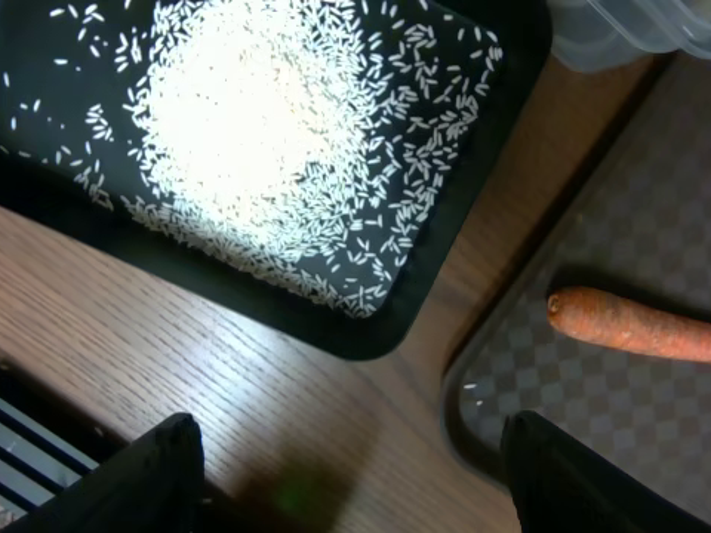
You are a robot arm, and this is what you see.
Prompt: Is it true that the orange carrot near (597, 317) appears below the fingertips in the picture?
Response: no

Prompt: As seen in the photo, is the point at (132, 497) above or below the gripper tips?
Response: below

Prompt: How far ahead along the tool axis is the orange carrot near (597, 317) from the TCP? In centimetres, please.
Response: 13.4 centimetres

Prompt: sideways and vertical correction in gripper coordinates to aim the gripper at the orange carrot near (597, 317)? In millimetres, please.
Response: right 125 millimetres, down 56 millimetres

